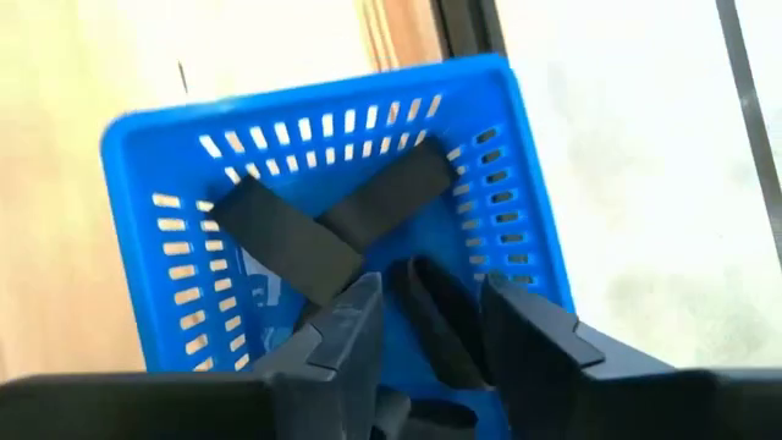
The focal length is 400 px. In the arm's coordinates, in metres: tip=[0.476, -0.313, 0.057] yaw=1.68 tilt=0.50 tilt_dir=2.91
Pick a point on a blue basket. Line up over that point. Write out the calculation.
Blue basket: pixel (169, 166)
Going straight down, the gripper lands at: (405, 281)
Error right in the image ≈ -0.075 m
Error up in the image ≈ 0.034 m
Image right, in the arm's axes = (cos(yaw), sin(yaw)) = (cos(1.68), sin(1.68)) = (-0.109, 0.994)
Image up, in the arm's axes = (-sin(yaw), cos(yaw)) = (-0.994, -0.109)
Move = error right · image right + error up · image up = -0.075 · (-0.109, 0.994) + 0.034 · (-0.994, -0.109) = (-0.026, -0.078) m
Target = tip + move = (0.476, -0.313) + (-0.026, -0.078) = (0.450, -0.391) m
Length of the move = √((-0.026)² + (-0.078)²) = 0.082 m
Lined up before moving (within 0.02 m)? 0.082 ≥ 0.02, so no
